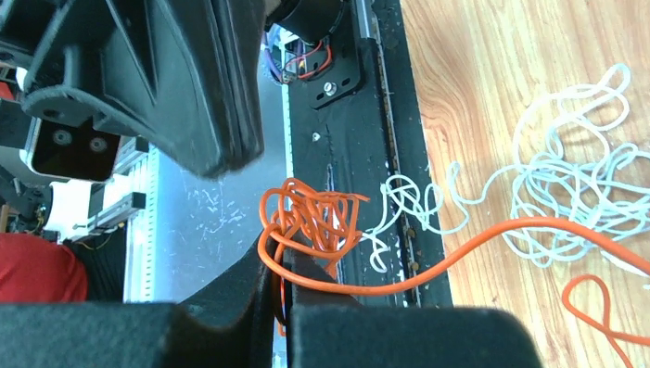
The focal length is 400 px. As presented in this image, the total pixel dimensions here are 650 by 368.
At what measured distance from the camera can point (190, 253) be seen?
1.834 feet

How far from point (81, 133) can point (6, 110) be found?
1.35 inches

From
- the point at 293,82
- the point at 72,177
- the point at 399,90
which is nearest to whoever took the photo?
the point at 72,177

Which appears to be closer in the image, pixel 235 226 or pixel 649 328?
pixel 649 328

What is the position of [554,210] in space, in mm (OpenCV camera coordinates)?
(147, 17, 264)

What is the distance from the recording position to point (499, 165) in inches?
11.54

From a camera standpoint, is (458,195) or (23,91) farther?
(458,195)

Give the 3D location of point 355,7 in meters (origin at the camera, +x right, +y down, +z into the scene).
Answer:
(0.031, -0.183, 0.414)

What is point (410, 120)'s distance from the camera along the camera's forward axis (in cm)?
35.7

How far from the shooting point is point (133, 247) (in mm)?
701

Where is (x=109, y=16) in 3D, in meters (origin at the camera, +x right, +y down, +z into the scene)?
(-0.075, -0.058, 0.133)

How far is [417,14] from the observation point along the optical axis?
14.39 inches

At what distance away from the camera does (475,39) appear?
1.058ft

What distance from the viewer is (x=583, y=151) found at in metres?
0.26

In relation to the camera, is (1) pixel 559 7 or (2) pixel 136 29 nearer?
(2) pixel 136 29

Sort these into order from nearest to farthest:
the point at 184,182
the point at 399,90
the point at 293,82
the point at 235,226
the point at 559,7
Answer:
the point at 559,7 → the point at 399,90 → the point at 293,82 → the point at 235,226 → the point at 184,182

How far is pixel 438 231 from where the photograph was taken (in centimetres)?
31.7

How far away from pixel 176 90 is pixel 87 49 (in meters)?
0.06

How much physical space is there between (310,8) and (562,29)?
21.7 cm

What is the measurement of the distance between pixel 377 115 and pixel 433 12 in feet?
0.33

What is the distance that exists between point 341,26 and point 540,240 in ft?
0.92

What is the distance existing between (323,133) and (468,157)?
158 mm

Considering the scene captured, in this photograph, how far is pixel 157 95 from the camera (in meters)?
0.11
